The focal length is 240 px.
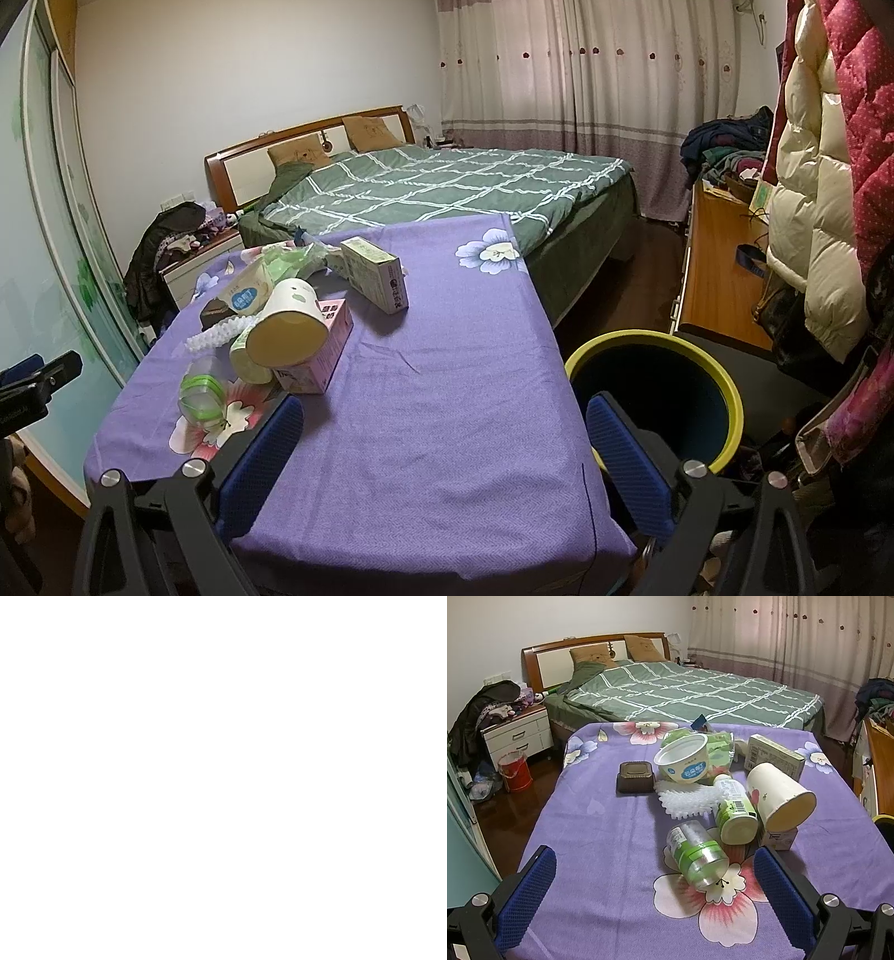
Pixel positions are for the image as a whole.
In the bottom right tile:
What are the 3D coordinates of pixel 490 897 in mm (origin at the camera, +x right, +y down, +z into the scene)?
(-61, 41, 58)

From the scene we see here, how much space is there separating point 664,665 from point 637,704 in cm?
139.4

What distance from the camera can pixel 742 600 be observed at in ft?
8.379

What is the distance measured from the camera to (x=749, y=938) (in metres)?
0.207

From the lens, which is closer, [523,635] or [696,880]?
[696,880]

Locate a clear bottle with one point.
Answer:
[697, 856]

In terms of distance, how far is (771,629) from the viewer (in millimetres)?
2539

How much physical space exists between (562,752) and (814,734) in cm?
206.8

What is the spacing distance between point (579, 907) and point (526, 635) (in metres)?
2.380

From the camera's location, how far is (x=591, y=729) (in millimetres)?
615

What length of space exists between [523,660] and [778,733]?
2219 mm

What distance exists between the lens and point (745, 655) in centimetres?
293.0

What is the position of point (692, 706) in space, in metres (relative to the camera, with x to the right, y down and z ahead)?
(0.133, -0.427, 1.409)

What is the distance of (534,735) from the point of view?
1746 millimetres

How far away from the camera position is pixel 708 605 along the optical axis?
9.383ft

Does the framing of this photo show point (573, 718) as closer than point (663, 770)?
No

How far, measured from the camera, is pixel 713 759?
415mm

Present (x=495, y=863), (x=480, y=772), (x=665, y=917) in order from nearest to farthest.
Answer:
(x=665, y=917) < (x=495, y=863) < (x=480, y=772)
